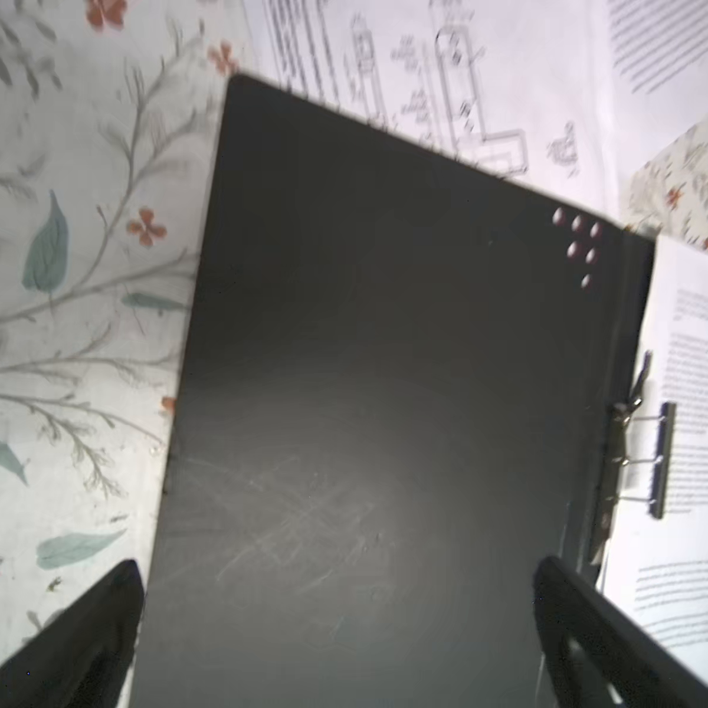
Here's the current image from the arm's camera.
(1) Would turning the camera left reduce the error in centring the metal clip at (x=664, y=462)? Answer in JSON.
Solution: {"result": "no"}
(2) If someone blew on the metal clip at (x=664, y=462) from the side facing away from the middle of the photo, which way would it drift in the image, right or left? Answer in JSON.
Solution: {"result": "left"}
